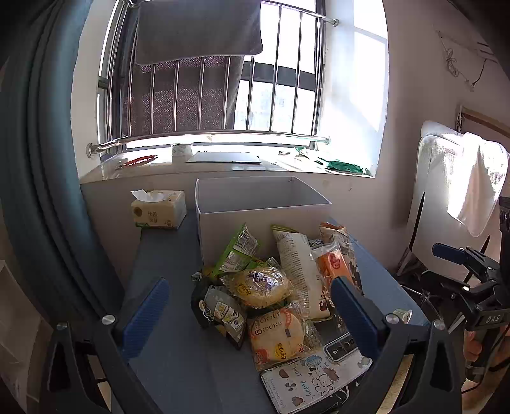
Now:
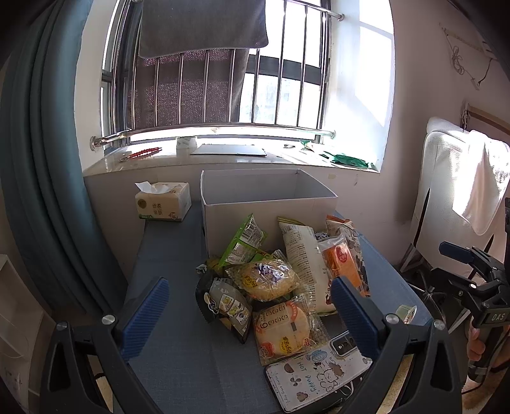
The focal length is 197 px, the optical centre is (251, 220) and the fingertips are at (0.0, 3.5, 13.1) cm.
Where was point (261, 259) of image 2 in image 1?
[256, 267]
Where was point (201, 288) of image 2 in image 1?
[197, 295]
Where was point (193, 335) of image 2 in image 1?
[189, 342]
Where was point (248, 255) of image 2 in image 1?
[243, 263]
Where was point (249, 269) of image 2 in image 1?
[243, 277]
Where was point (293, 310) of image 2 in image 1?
[287, 317]
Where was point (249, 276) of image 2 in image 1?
[243, 284]
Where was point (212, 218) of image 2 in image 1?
[207, 226]
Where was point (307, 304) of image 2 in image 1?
[301, 310]
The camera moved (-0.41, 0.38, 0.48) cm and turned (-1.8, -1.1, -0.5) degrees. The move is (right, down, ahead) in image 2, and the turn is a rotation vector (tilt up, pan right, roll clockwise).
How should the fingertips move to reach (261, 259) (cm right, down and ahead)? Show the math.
Match in image 1: (256, 267)
Lens distortion: small
Without the rotation = (256, 267) rotated by (1.8, 1.1, 0.5) degrees = (259, 261)
Parallax in x = 259 - 261 = -2 px, too small to triangulate
Depth ≈ 33.1 cm
Right of the camera = (x - centre x) · depth / focal length = (261 - 251) · 33.1 / 197 = 1.7 cm
Down from the camera = (y - centre y) · depth / focal length = (259 - 220) · 33.1 / 197 = 6.6 cm
From the fingertips = (right, down, depth) - fingertips = (1.7, 6.6, 33.1) - (0.0, 3.5, 13.1) = (1.7, 3.1, 20.0) cm
Between the fingers? no
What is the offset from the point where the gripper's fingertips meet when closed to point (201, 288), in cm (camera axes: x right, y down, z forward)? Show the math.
Match in image 1: (197, 295)
Lens distortion: small
Without the rotation = (197, 295) rotated by (1.8, 1.1, 0.5) degrees = (201, 287)
Parallax in y = 287 - 288 = -1 px, too small to triangulate
Depth ≈ 24.8 cm
Right of the camera ≈ -6.6 cm
Down from the camera ≈ 9.1 cm
From the fingertips = (right, down, depth) - fingertips = (-6.6, 9.1, 24.8) - (0.0, 3.5, 13.1) = (-6.6, 5.6, 11.7) cm
Between the fingers? no
